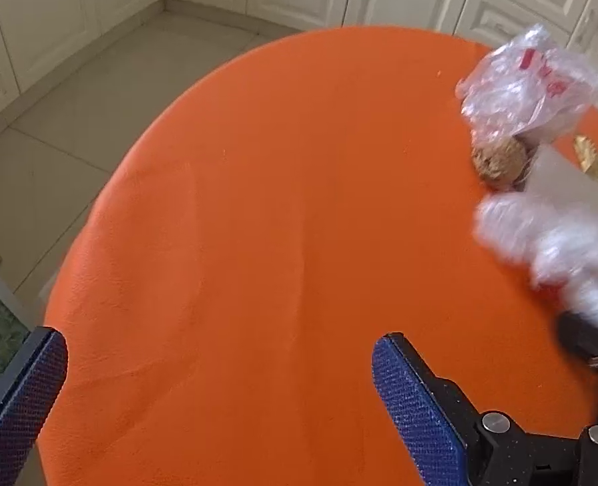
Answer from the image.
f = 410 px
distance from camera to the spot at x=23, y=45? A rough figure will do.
approximately 116 centimeters

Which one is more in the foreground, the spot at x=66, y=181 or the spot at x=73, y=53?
the spot at x=66, y=181

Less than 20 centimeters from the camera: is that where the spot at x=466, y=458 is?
yes

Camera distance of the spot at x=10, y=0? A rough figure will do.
approximately 101 centimeters

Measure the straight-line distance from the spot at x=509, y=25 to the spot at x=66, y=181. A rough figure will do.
approximately 164 centimeters

